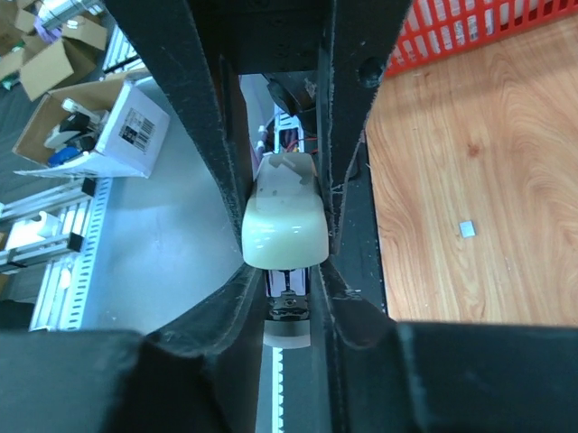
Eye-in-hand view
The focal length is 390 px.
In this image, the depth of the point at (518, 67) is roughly 44.1 centimeters.
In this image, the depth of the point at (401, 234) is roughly 42.6 centimeters.
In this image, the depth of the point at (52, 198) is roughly 73.2 centimeters.
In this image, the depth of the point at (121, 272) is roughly 59.6 centimeters.
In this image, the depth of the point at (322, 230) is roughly 12.2 centimeters.
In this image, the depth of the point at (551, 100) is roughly 41.0 centimeters.
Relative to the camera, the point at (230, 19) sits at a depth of 12.3 centimeters.
